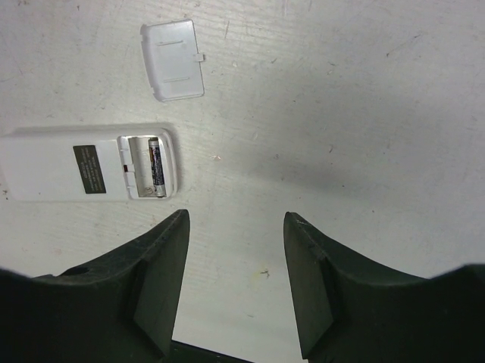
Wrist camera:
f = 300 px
is the detached cover near (172, 57) narrow enough for a gripper opening of 2 centimetres?
1) No 2) Yes
Answer: 1
Along the camera's axes, how far is it from the small cylindrical battery near (154, 147) to the detached cover near (172, 57) in each of left/right, up/down and forward/back?
1) right 1.5 centimetres, up 5.9 centimetres, back 1.1 centimetres 2) right 1.5 centimetres, down 5.9 centimetres, back 1.1 centimetres
Answer: 1
